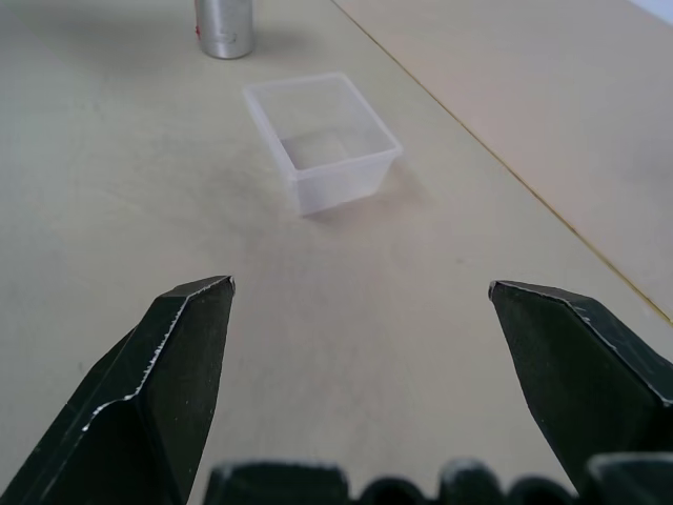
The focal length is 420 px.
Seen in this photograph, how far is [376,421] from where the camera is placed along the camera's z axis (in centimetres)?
18.7

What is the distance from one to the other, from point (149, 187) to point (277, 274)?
0.102 meters

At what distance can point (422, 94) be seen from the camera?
361mm

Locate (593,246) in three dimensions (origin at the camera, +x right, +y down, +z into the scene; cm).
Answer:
(17.6, -0.4, 27.6)

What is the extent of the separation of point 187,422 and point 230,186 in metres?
0.214

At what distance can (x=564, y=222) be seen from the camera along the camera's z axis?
0.287 meters

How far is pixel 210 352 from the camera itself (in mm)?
85

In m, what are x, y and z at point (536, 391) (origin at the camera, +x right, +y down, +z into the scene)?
(0.041, 0.028, 0.083)

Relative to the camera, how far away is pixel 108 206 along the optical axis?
0.247 meters

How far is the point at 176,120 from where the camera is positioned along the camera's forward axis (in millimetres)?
298

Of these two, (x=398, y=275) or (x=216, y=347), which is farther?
(x=398, y=275)

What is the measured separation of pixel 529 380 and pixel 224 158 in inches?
9.65

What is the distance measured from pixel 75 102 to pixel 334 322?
249mm

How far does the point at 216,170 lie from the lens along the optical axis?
0.903 feet

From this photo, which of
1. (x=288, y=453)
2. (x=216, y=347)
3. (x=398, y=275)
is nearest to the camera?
(x=216, y=347)

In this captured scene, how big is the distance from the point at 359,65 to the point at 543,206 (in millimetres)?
203

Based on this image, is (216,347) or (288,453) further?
(288,453)

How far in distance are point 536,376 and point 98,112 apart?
0.321m

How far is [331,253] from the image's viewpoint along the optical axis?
0.812 feet

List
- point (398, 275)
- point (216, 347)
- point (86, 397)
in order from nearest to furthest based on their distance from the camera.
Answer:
point (86, 397)
point (216, 347)
point (398, 275)

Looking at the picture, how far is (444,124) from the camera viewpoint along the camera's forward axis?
33.8 cm

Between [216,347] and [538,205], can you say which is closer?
[216,347]

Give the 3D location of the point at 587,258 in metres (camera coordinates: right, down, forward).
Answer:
(0.168, 0.004, 0.270)
